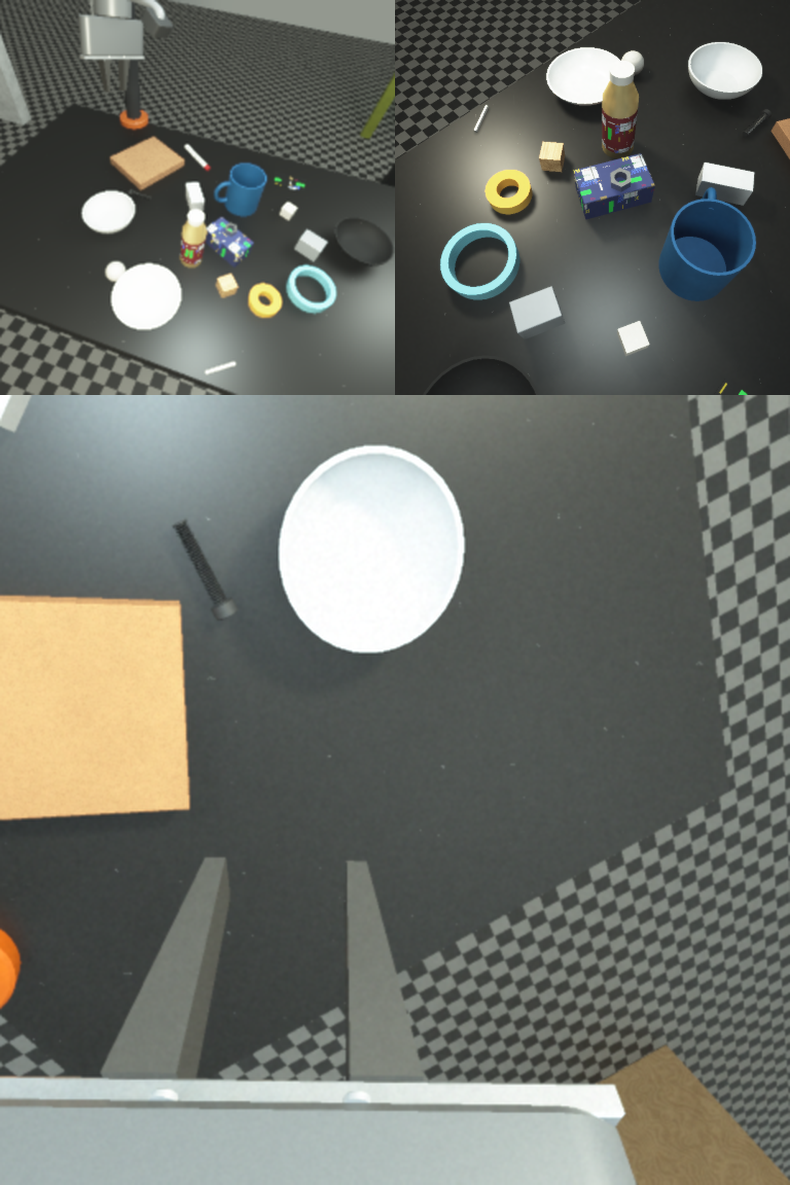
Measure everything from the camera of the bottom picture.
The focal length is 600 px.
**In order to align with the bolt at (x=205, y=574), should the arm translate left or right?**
I'm going with left.

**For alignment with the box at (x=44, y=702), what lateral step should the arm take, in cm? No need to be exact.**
Roughly 17 cm left.

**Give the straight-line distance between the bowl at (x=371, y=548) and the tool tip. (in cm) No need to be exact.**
Looks like 30 cm.

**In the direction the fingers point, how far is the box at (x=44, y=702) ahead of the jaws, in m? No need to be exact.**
Something like 0.21 m.

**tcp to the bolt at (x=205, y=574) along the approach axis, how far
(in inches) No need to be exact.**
Roughly 10 in.

